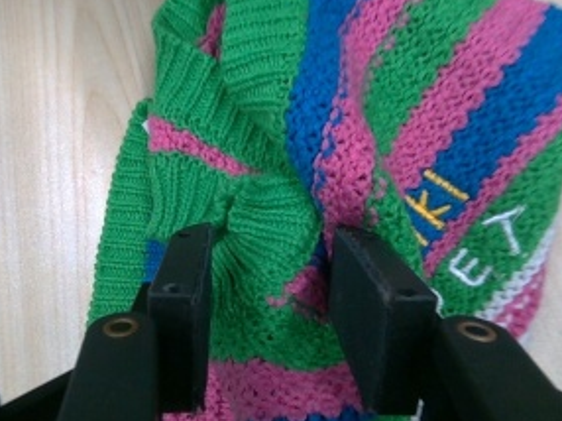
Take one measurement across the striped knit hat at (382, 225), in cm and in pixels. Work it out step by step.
Real size ≈ 12.5 cm
Opposite edges: (105, 225), (551, 225)
Apparent size = 551 - 105 = 446 px
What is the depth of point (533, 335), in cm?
11.8
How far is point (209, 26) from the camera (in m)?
0.129
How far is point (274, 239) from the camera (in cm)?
10.1
